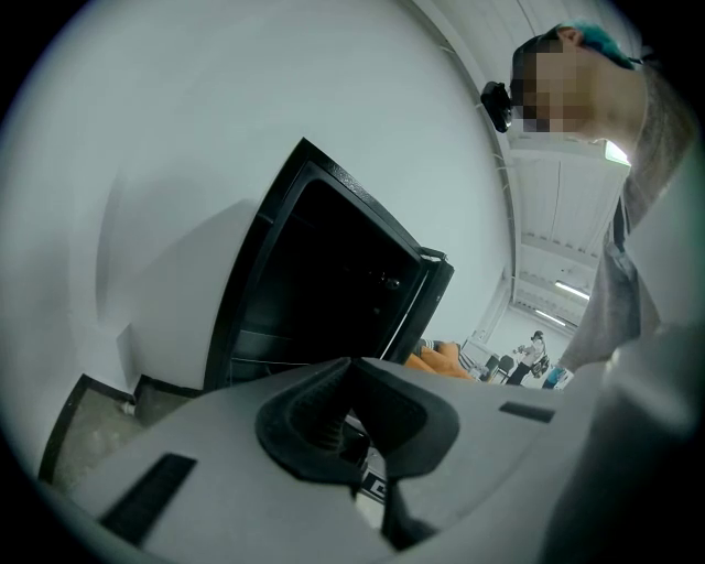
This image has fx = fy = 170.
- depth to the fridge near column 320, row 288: 56.7 centimeters
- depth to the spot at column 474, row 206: 118.7 centimeters
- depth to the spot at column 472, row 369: 199.2 centimeters
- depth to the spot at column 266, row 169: 44.4 centimeters
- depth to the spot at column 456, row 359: 149.2 centimeters
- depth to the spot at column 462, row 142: 86.8 centimeters
